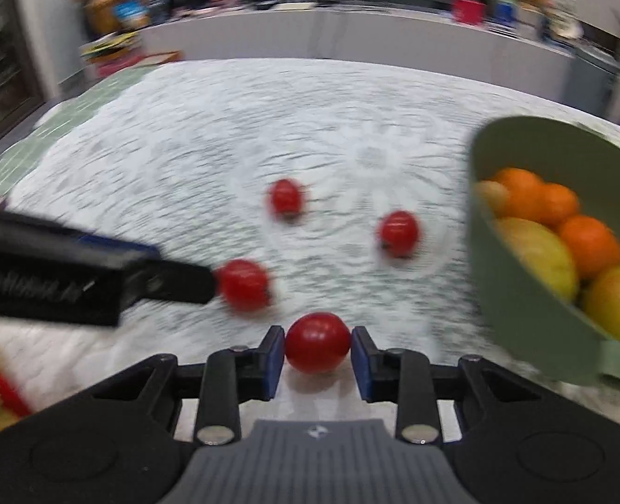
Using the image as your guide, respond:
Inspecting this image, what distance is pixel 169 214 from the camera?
0.889 feet

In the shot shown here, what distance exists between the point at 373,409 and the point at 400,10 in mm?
1826

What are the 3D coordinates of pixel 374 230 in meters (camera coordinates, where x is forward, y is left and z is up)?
(0.245, -0.046, 0.015)

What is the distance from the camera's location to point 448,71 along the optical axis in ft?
4.598

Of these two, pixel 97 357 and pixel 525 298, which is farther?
pixel 97 357

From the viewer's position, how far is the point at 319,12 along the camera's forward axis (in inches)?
54.31

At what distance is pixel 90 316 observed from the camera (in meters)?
0.085

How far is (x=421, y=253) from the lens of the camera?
229mm

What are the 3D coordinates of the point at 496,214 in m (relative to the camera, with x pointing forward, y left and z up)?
(0.183, -0.109, 0.022)

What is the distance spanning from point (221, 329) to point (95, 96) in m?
0.586

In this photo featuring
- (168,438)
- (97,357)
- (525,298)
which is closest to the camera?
(168,438)

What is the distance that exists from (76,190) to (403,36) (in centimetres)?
155.2

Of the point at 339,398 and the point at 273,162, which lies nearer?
the point at 339,398

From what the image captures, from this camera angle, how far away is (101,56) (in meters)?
1.638

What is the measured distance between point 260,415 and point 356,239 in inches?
5.22

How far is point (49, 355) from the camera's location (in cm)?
18.6

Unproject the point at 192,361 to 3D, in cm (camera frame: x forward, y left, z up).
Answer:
(18.5, 6.7, -6.2)

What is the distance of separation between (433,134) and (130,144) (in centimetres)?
34.2

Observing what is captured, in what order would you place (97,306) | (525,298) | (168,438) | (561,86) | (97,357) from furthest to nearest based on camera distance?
(561,86) → (97,357) → (525,298) → (97,306) → (168,438)

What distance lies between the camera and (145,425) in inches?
2.14

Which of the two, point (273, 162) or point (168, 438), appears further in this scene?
point (273, 162)

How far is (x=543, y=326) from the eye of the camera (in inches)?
4.68

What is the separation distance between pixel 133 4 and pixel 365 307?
8.092 ft
